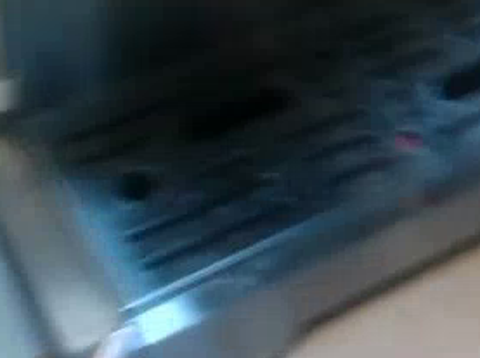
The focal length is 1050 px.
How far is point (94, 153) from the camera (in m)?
0.44
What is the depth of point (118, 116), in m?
0.45
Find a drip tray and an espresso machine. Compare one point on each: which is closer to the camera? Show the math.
Drip tray: pixel (226, 206), depth ≈ 41.5 cm
Espresso machine: pixel (253, 51), depth ≈ 48.5 cm
Comparison: 41.5 < 48.5
Closer to the camera: drip tray
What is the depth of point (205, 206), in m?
0.41
